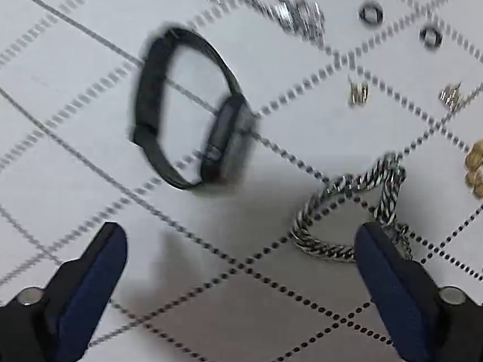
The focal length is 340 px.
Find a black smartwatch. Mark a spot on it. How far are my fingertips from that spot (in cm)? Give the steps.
Where the fingertips would meet: pixel (239, 221), depth ≈ 13.1 cm
Black smartwatch: pixel (228, 139), depth ≈ 13.3 cm
Forward = object depth − fingertip depth = 13.3 − 13.1 = 0.2 cm
Right of the fingertips ≈ -0.4 cm
Down from the fingertips ≈ -3.2 cm
Straight-line distance = √(forward² + right² + down²) = √(0.2² + (-0.4)² + (-3.2)²) = 3.2 cm
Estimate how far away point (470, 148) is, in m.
0.163
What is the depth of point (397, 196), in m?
0.161
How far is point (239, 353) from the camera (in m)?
0.153
